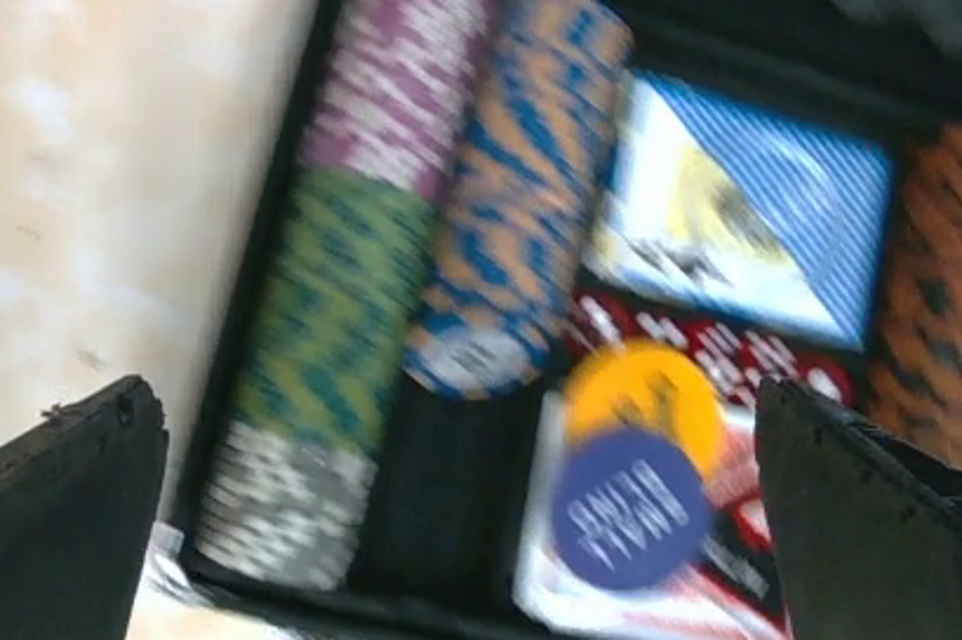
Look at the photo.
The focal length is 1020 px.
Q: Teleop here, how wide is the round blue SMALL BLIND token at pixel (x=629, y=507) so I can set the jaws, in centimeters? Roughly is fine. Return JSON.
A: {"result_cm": 5}
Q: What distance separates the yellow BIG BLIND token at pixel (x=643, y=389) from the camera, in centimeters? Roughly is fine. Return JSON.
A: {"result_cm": 30}
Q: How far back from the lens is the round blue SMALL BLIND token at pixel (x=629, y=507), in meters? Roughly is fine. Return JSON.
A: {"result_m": 0.29}
